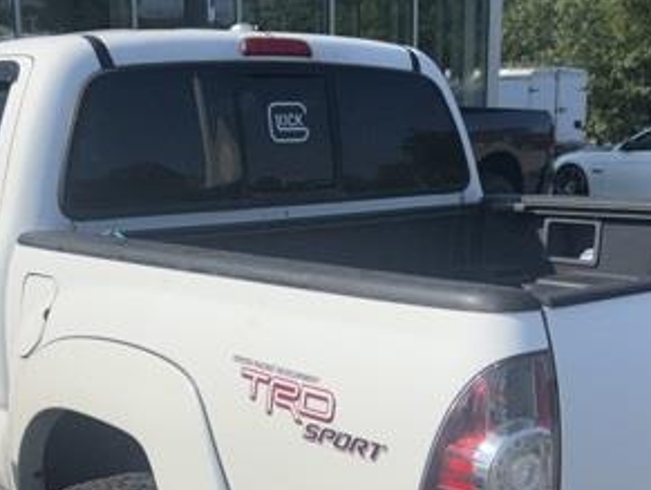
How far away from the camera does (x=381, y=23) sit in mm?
17464

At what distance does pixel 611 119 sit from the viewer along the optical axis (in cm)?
3486

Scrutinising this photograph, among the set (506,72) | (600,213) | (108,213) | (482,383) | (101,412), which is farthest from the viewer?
(506,72)

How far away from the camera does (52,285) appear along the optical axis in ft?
9.56

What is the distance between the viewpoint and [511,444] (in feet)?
6.13

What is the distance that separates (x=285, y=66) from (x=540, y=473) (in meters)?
2.15

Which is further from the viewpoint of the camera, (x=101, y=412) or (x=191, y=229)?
(x=191, y=229)

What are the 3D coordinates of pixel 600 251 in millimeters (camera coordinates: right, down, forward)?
(959, 25, 3978)

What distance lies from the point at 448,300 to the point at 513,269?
2.33 meters

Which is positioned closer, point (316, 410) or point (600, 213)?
point (316, 410)

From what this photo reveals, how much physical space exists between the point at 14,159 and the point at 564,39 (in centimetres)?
3603

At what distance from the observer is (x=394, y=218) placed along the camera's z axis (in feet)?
13.1

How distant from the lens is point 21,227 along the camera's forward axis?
3.19m

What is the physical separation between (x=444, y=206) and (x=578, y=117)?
85.4 feet

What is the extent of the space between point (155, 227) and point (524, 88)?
2578 cm

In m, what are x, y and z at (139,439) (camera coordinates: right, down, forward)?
(-0.41, 0.43, 2.48)

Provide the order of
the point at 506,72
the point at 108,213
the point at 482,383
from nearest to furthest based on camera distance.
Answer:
1. the point at 482,383
2. the point at 108,213
3. the point at 506,72

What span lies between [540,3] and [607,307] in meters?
78.0

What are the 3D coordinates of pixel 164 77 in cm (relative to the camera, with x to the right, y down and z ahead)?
(-49, -50, 352)

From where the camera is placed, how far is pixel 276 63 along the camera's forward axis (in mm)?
3750

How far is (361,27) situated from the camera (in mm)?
17302

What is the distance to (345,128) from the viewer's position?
12.9ft

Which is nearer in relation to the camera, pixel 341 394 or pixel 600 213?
pixel 341 394
